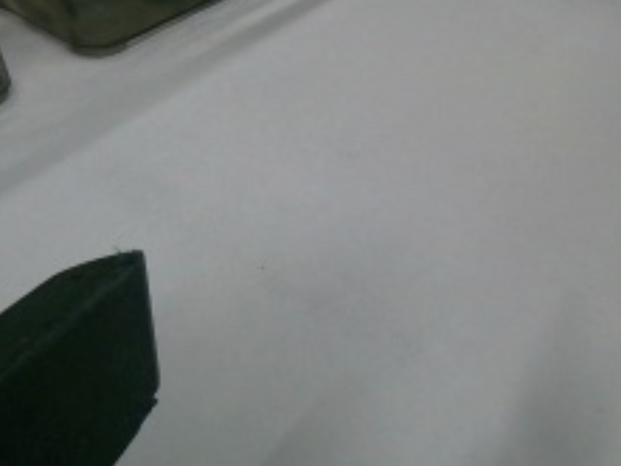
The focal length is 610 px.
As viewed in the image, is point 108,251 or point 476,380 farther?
point 108,251

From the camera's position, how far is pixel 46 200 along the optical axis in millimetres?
174

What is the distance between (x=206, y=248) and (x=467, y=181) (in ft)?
0.270

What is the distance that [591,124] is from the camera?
0.212 meters

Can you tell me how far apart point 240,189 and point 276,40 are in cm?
8.1

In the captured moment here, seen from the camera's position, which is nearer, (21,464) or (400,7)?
(21,464)

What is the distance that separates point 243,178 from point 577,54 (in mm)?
156

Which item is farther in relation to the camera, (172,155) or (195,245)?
(172,155)

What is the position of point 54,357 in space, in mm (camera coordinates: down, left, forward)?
(14, 28, 72)

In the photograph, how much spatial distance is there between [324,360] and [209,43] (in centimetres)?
13.6

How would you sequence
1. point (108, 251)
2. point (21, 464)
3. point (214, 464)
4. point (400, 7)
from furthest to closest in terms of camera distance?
1. point (400, 7)
2. point (108, 251)
3. point (214, 464)
4. point (21, 464)

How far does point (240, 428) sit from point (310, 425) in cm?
1.5

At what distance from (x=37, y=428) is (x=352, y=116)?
0.155 metres

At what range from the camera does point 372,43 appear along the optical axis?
237 millimetres

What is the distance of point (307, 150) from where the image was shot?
0.633ft

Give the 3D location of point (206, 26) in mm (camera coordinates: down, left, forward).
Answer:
(-78, 38, 236)

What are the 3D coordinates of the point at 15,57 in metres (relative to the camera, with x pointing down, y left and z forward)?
(-0.058, 0.095, 0.215)

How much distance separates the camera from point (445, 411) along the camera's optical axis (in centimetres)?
13.6

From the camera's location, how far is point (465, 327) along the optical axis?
15.2cm

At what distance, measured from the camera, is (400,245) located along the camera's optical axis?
169mm

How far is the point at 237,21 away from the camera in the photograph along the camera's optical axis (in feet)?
0.788

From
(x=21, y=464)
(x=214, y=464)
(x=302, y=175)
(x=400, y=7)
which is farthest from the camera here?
(x=400, y=7)

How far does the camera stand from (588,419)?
135mm
